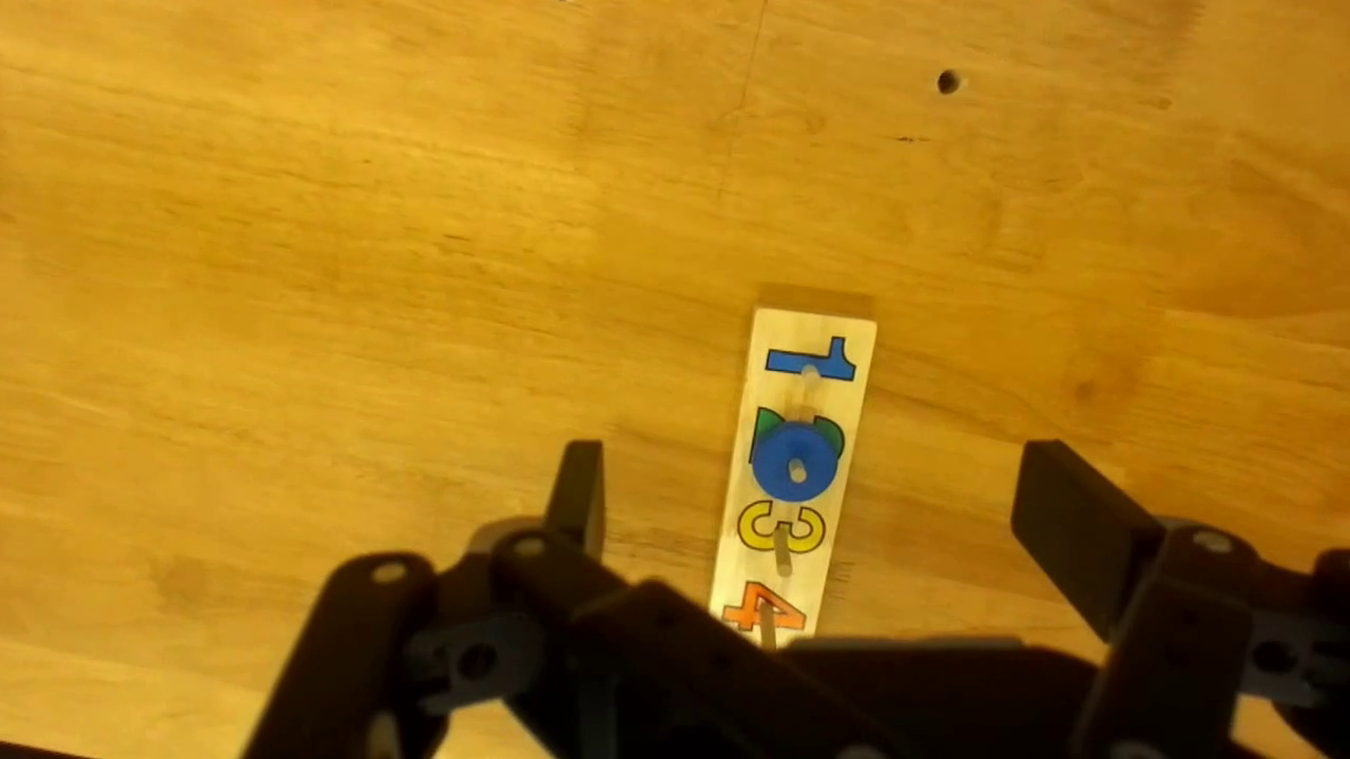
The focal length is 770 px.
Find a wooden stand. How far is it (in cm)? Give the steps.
Position in the image: (812, 326)
Edges: (730, 458), (847, 476)
Size in the image = sqrt((847 - 730)**2 + (476 - 458)**2) = 118 px
Physical size ~ 5.7 cm
Depth = focal length * physical size / size in the image = 770 * 5.7 / 118 = 37.2 cm
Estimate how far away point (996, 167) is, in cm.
33.3
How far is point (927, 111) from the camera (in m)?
0.33
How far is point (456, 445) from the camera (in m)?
0.37
